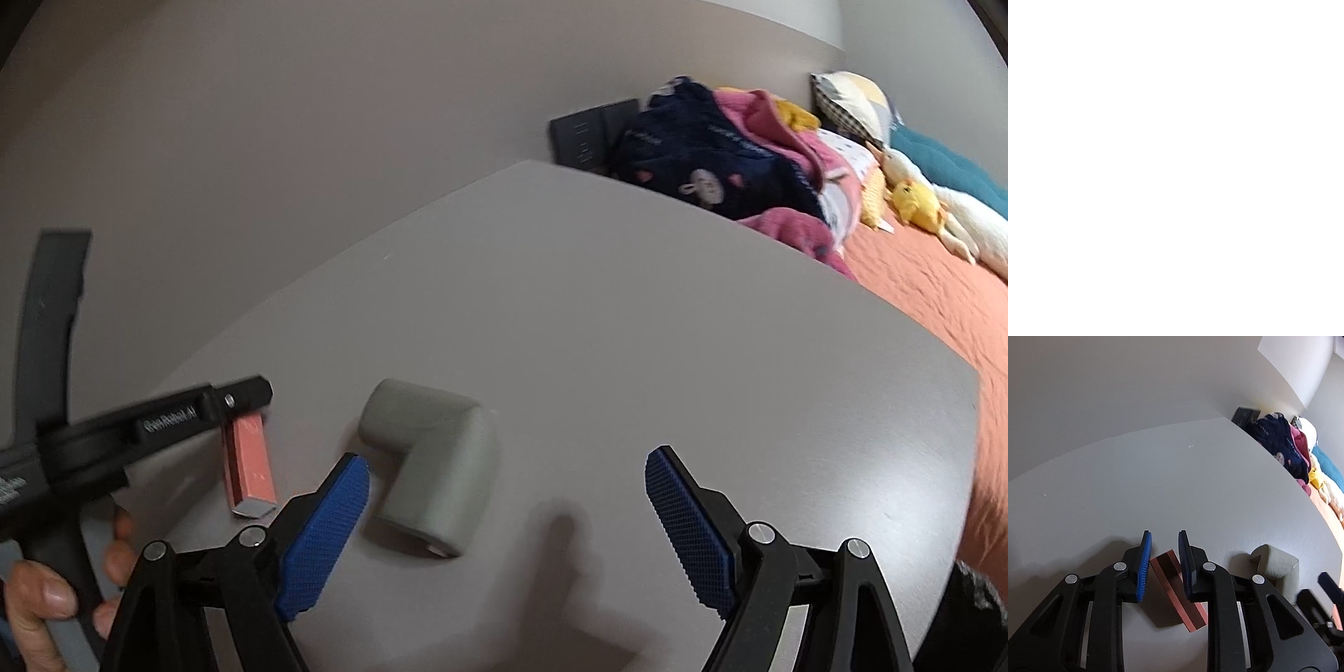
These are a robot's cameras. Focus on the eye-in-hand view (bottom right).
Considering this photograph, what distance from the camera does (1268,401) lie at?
0.440 metres

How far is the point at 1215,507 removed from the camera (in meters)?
0.185

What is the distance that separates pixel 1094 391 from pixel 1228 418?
1.167 feet

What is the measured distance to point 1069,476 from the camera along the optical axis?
153 mm

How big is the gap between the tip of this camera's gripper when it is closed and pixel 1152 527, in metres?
0.026

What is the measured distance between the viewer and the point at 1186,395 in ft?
0.751

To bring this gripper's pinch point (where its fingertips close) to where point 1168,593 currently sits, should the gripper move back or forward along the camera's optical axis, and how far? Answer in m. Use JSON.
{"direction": "back", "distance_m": 0.033}

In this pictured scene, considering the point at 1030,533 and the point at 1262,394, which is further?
the point at 1262,394

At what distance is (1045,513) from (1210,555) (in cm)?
17.4

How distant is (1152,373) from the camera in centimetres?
15.7

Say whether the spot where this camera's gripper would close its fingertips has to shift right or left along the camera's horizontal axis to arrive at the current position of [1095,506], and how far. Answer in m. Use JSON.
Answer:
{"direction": "left", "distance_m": 0.072}

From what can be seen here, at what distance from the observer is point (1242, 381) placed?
0.891 ft

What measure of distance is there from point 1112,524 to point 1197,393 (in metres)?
0.260

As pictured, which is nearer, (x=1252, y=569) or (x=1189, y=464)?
(x=1252, y=569)

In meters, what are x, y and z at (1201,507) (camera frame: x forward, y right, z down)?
(0.179, 0.029, 0.004)

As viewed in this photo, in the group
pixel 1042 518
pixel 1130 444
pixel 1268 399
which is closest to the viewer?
pixel 1042 518

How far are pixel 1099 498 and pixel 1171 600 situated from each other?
0.118m

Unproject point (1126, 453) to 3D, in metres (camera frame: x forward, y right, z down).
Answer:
(0.196, -0.065, -0.066)

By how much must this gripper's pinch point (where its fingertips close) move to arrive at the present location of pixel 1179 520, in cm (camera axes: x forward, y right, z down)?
(3.1, 1.2, -1.5)

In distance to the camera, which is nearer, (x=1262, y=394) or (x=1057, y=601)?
(x=1057, y=601)

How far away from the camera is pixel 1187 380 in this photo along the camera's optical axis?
20.1 cm

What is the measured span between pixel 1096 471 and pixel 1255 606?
7.56 inches

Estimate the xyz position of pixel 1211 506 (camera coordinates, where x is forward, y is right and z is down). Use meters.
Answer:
(0.184, 0.042, 0.003)

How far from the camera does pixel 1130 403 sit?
181 mm

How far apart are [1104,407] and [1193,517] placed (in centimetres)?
17.3

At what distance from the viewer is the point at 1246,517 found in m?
0.189

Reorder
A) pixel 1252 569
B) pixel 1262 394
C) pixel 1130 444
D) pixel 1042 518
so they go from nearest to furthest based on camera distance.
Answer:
pixel 1042 518
pixel 1252 569
pixel 1130 444
pixel 1262 394
